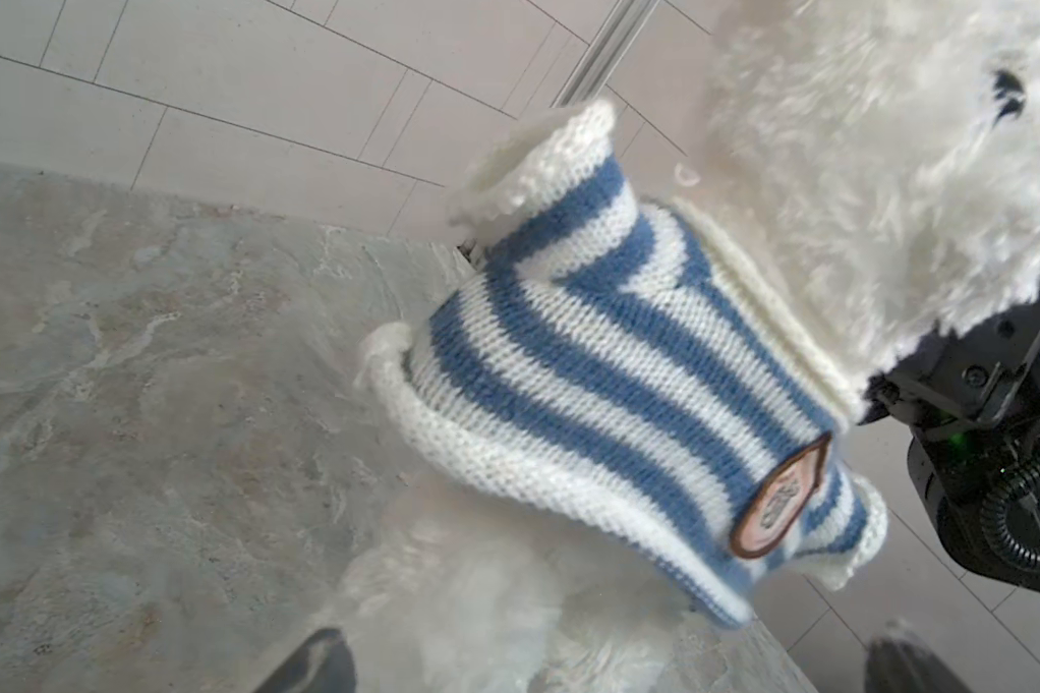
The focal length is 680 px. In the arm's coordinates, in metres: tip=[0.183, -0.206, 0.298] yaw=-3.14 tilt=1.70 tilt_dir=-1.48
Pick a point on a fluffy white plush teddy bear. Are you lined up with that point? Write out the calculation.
Fluffy white plush teddy bear: at (623, 393)
Going straight down, the gripper lands: below the picture
Gap right in the picture ≈ 0.001 m
Gap up in the picture ≈ 0.064 m
Picture right, in the arm's axes = (cos(yaw), sin(yaw)) = (cos(-3.14), sin(-3.14)) = (-1.000, -0.002)
Picture up, in the arm's axes = (-sin(yaw), cos(yaw)) = (0.002, -1.000)
Move = gap right × picture right + gap up × picture up = 0.001 × (-1.000, -0.002) + 0.064 × (0.002, -1.000) = (-0.001, -0.064) m
Goal = tip + move = (0.183, -0.206) + (-0.001, -0.064) = (0.182, -0.270) m
Distance to move = √((-0.001)² + (-0.064)²) = 0.064 m
Lined up (within 0.02 m)? 0.064 ≥ 0.02, so no
